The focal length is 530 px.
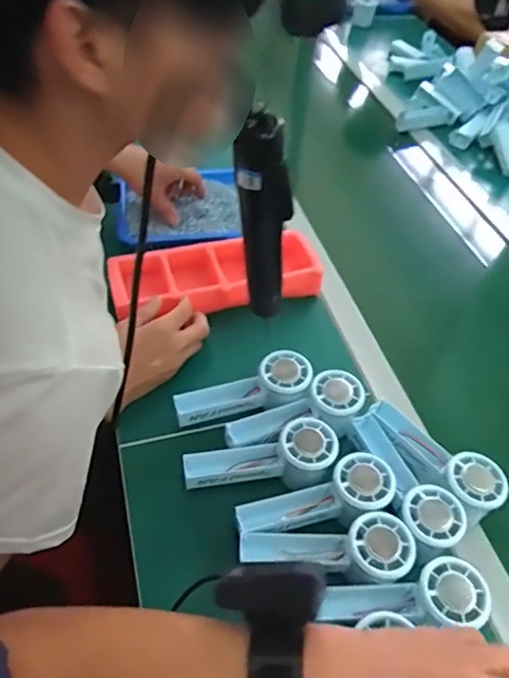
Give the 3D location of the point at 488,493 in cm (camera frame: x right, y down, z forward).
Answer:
(22.0, 14.5, 50.3)

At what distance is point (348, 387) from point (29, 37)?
41.7cm

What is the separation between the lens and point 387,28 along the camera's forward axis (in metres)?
1.533

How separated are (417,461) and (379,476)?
9.0 centimetres

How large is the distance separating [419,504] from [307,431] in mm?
124

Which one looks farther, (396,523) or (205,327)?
(205,327)

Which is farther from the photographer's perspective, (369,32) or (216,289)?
(369,32)

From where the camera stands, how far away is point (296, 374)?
1.910 ft

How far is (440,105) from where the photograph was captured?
3.615 ft

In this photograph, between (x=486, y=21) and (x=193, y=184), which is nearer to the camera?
(x=193, y=184)

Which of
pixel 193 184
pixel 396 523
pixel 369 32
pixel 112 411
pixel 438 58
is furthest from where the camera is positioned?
pixel 369 32

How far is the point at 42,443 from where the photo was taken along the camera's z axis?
390 millimetres

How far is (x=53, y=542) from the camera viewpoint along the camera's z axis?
0.471m

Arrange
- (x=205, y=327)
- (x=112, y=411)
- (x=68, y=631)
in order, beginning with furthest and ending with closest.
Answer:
(x=205, y=327), (x=112, y=411), (x=68, y=631)

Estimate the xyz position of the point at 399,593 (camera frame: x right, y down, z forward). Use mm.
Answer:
(125, 220, 461)

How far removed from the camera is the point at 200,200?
839 millimetres

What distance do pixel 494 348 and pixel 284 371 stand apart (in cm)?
125.8

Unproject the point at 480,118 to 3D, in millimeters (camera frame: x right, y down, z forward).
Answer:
(470, -460, 1114)

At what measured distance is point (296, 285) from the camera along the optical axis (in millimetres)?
717

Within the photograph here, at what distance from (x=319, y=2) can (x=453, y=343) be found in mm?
1568

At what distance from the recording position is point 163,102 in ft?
1.161

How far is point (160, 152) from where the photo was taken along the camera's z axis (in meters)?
0.406

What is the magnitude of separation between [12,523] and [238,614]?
20.5 cm
